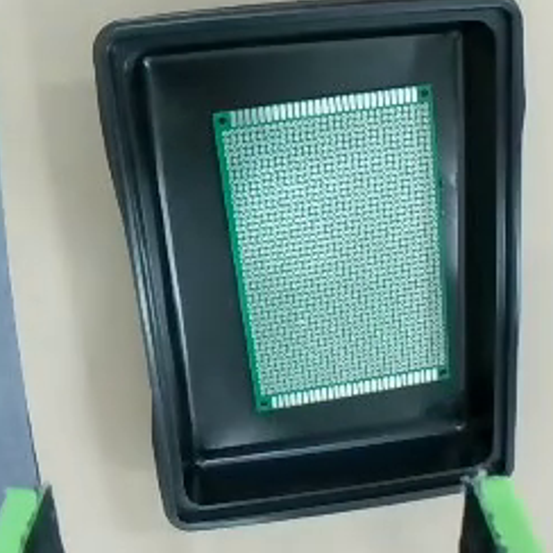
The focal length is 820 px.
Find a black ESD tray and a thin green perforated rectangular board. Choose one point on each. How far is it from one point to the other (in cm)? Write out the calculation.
Black ESD tray: pixel (232, 465), depth ≈ 31.9 cm
Thin green perforated rectangular board: pixel (329, 177), depth ≈ 29.1 cm
Offset in the image plane ≈ 11.8 cm
Depth offset = 31.9 - 29.1 = 2.8 cm
Straight-line distance = sqrt(offset in the image plane^2 + depth offset^2) = sqrt(11.8^2 + 2.8^2) = 12.1 cm
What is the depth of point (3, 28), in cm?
26.7
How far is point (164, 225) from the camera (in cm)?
28.6
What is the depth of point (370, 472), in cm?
31.0
